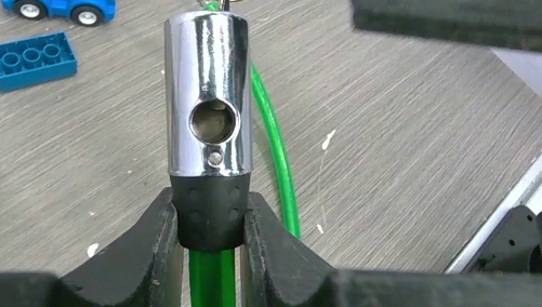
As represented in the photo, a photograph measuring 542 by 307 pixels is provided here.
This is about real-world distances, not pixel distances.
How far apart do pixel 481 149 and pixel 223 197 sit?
0.458 m

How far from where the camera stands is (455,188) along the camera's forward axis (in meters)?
0.475

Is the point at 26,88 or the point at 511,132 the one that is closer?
the point at 26,88

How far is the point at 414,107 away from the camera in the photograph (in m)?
0.505

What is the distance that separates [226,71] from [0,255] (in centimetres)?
27.1

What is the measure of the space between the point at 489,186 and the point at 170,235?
0.454 metres

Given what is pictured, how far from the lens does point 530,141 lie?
546 millimetres

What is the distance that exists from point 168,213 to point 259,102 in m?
0.318

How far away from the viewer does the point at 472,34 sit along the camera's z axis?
99mm

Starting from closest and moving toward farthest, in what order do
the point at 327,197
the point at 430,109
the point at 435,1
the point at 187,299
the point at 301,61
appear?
the point at 435,1, the point at 187,299, the point at 327,197, the point at 301,61, the point at 430,109

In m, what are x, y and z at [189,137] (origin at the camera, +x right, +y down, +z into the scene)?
(-0.020, -0.004, 0.112)

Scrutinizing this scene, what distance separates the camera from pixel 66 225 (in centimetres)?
32.5

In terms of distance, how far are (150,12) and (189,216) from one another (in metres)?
0.369

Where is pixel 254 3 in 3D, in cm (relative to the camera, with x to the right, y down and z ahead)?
(-1.8, -15.8, 49.2)

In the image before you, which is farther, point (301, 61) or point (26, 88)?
point (301, 61)

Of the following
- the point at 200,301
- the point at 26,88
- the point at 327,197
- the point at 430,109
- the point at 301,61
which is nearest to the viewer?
the point at 200,301

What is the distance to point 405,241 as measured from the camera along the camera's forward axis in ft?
1.397

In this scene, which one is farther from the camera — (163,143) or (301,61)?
(301,61)

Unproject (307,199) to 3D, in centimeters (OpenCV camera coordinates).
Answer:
(3.0, 3.9, 40.8)

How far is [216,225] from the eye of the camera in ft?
0.380

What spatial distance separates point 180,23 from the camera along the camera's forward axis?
0.362 feet

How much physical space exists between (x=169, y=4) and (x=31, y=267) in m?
0.275

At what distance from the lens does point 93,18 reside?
0.398 m
